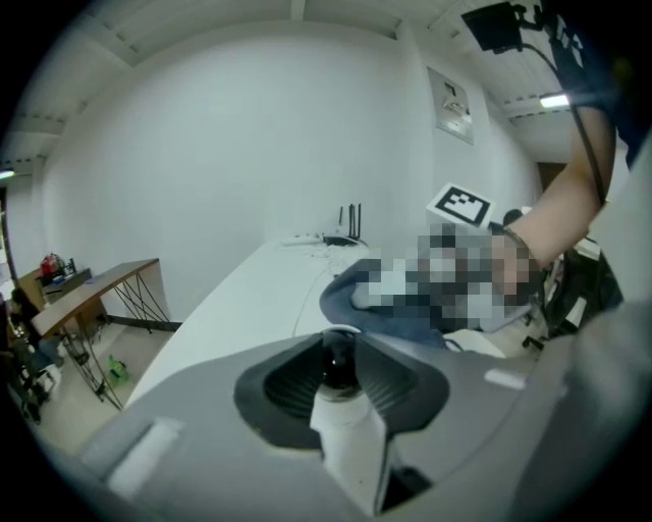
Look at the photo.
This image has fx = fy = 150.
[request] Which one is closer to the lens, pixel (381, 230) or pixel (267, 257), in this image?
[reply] Pixel (267, 257)
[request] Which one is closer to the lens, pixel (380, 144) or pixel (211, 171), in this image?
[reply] Pixel (211, 171)
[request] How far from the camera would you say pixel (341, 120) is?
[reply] 0.779m
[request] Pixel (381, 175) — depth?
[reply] 0.932m
